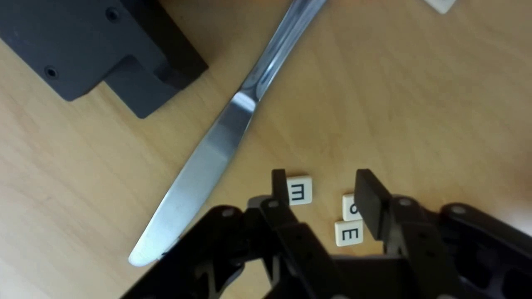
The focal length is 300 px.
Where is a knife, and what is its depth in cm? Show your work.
Position in the image: (198, 177)
Edge pixels: (214, 122), (241, 140)
Size in pixels = sqrt((241 - 214)^2 + (140 - 122)^2) = 32 px
Real size: about 1.8 cm
Depth = focal length * real size / size in pixels = 300 * 1.8 / 32 = 16.9 cm
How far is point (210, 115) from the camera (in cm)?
17.2
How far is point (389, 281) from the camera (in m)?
0.09
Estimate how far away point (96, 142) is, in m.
0.17
